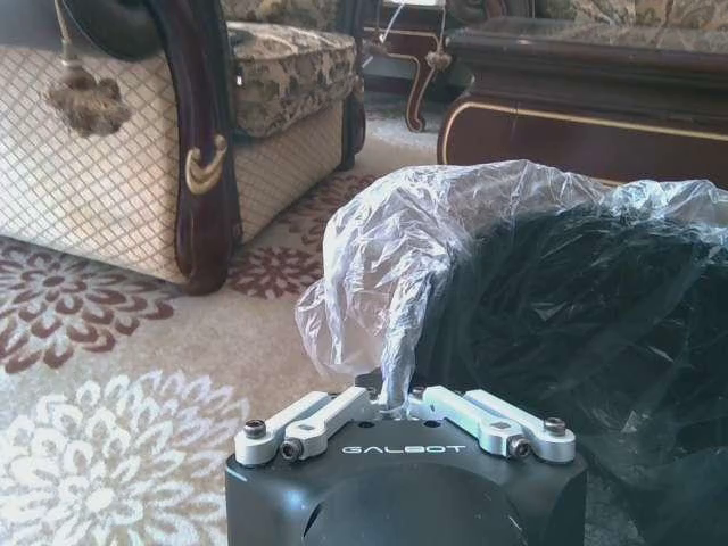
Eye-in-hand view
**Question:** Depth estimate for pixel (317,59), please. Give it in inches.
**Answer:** around 38.9 inches

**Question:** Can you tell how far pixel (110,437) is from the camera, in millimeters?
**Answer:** around 621 millimeters

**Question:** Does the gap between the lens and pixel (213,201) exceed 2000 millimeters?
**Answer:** no

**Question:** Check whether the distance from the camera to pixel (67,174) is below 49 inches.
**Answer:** yes

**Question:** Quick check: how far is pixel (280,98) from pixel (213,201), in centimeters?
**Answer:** around 25.5 centimeters

